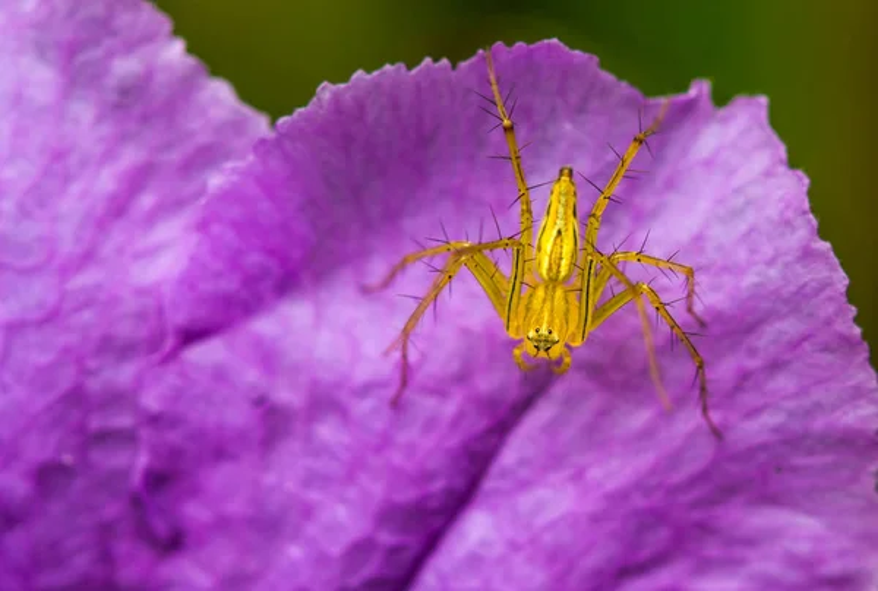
How far away does the yellow spider sit from the point where this was shot?
Approximately 9.5 cm.
